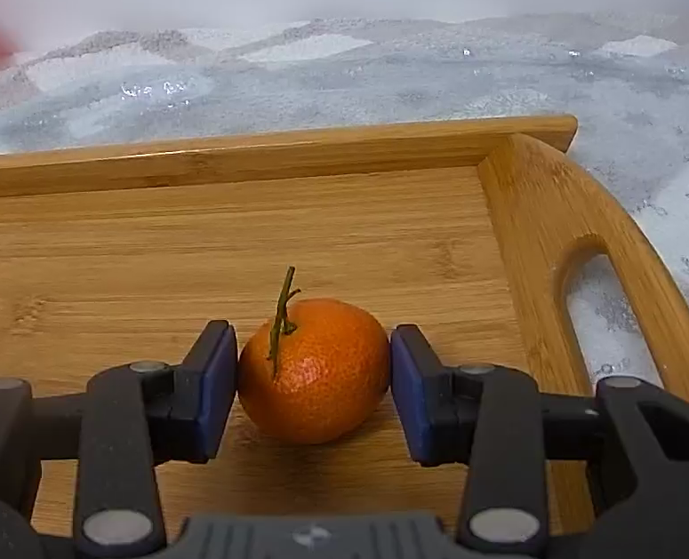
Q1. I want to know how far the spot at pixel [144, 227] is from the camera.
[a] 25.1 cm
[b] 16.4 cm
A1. a

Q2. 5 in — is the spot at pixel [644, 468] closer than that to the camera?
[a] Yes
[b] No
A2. a

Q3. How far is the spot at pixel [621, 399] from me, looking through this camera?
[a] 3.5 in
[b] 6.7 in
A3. a

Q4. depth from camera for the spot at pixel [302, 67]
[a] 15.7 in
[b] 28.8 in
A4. a

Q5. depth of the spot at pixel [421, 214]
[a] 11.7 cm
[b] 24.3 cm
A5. b

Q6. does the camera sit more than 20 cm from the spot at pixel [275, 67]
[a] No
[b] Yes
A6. b

